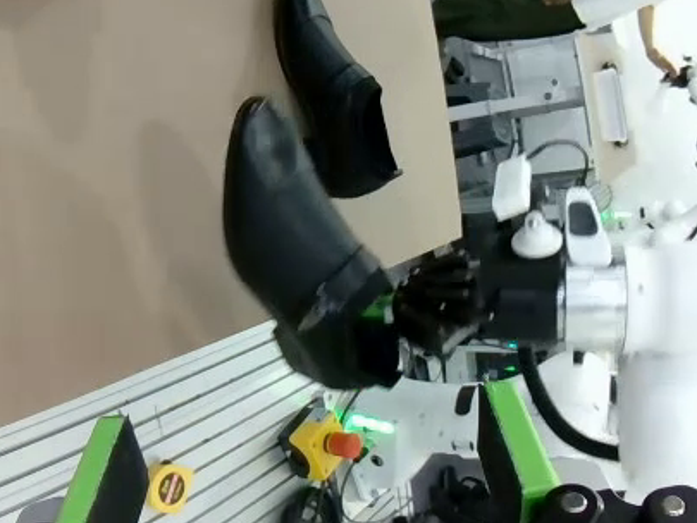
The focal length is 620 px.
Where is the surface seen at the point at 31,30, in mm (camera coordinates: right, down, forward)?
(-247, -182, 424)

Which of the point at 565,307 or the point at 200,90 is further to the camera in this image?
the point at 200,90

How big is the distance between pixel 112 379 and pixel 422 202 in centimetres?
59.6

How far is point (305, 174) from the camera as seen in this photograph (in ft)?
1.57

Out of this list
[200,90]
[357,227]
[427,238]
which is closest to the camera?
[200,90]

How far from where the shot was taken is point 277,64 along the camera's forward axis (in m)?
0.68

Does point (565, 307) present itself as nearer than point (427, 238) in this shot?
Yes

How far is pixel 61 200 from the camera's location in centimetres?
45.4

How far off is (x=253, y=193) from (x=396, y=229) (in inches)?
18.06

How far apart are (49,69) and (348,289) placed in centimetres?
29.7

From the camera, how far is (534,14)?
2.48 m

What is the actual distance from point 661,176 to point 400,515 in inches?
112.95

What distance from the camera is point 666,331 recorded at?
17.97 inches

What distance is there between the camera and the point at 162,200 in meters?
0.54

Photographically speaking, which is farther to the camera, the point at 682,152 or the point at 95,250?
the point at 682,152

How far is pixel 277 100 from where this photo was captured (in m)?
0.68

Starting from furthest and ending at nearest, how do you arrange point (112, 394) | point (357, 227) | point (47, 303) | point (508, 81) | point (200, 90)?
point (508, 81), point (357, 227), point (112, 394), point (200, 90), point (47, 303)

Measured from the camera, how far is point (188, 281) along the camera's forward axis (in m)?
0.57

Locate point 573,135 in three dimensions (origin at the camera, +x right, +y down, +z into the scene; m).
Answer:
(1.368, -0.748, 3.562)

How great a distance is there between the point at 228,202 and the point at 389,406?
0.59m

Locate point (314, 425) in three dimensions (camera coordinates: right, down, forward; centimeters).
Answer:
(-4.7, 23.4, 86.9)

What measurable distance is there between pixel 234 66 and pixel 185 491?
489mm

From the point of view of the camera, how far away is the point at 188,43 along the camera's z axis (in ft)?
1.86
